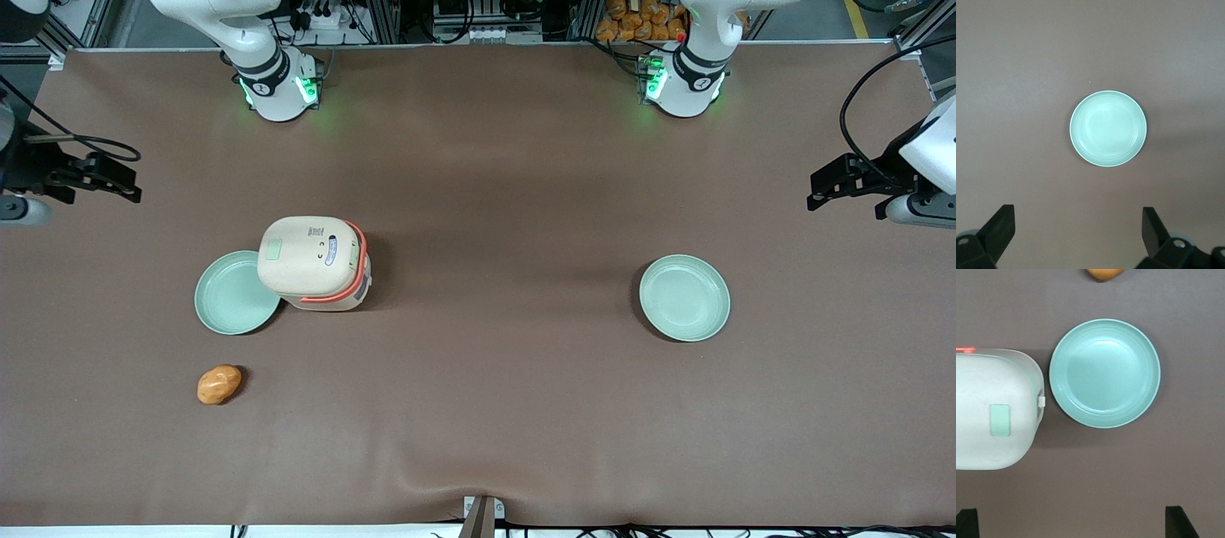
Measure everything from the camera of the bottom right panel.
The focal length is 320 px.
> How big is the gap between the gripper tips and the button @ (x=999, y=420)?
28.5 centimetres
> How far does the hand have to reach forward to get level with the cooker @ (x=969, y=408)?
25.7 centimetres
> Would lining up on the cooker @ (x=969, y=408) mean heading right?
no
